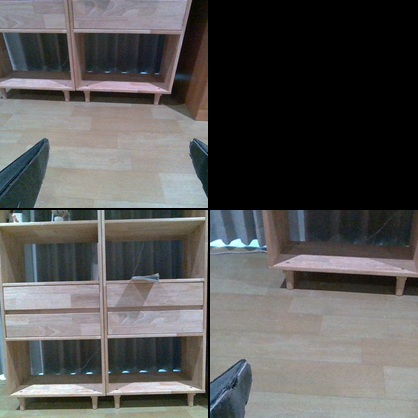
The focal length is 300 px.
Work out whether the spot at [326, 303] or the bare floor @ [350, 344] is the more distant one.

The spot at [326, 303].

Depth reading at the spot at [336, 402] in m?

0.750 m.

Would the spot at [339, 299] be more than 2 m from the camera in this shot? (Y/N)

N.

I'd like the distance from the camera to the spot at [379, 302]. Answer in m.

1.144 m.

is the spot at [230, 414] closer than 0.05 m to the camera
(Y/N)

N.

